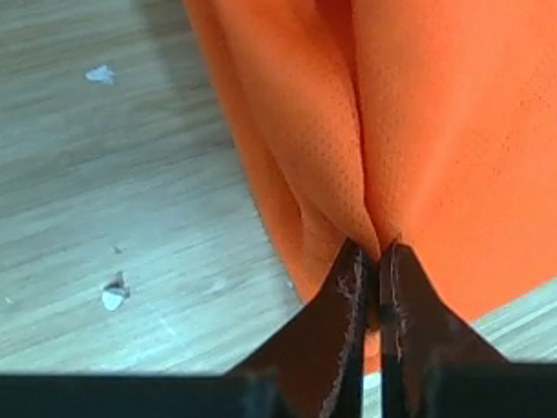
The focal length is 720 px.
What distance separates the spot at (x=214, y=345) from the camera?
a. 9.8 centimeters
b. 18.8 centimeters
b
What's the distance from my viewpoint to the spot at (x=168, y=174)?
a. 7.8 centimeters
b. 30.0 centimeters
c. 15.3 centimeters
c
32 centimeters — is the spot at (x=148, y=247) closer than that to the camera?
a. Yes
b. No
a
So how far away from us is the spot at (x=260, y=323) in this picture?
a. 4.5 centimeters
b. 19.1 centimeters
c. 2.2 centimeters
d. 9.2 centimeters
b
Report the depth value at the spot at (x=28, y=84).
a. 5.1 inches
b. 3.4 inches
a
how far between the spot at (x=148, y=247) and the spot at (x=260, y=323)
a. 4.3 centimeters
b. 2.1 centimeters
a
